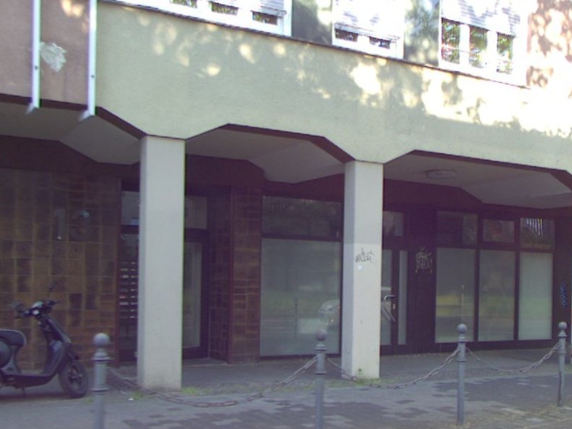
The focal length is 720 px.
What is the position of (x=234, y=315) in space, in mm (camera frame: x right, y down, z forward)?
(-876, 1649, 12114)

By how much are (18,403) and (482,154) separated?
7.94 m

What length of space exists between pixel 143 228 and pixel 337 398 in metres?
3.18

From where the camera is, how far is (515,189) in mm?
14580

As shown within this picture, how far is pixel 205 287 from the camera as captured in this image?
12784 millimetres

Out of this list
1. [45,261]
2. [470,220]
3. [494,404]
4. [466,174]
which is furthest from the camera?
[470,220]

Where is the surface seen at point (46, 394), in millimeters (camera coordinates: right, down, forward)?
(-2876, 2073, 8462)

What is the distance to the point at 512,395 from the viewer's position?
30.2 feet

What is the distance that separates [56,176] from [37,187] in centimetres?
32

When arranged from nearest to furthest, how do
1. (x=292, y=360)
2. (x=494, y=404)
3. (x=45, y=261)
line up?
(x=494, y=404), (x=45, y=261), (x=292, y=360)

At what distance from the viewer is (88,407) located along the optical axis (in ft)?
25.1

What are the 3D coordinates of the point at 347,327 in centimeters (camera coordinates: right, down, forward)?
(91, 160, 1056)

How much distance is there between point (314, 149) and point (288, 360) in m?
3.64

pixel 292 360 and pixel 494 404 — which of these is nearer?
pixel 494 404

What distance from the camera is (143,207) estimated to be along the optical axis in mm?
9144

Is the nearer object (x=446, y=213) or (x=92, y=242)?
(x=92, y=242)

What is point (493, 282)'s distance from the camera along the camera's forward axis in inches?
611

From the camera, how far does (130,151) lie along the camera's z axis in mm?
10527

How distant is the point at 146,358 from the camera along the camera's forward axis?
8896mm

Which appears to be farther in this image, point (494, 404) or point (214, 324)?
point (214, 324)

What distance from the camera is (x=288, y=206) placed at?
16.0m

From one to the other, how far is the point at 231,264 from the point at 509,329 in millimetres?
7065

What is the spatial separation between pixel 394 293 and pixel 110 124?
6999 mm
